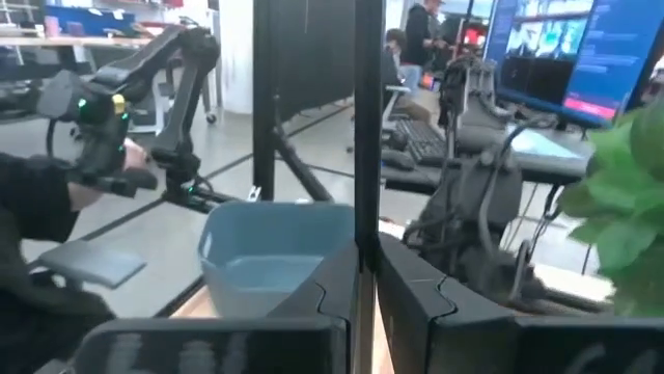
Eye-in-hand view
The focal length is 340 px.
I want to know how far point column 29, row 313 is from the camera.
about 25.0 inches
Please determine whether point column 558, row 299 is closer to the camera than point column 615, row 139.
no
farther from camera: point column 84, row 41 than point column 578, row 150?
yes
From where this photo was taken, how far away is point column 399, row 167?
about 38.3 inches
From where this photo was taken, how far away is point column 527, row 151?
about 39.1 inches
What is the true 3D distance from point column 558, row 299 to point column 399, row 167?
about 19.7 inches
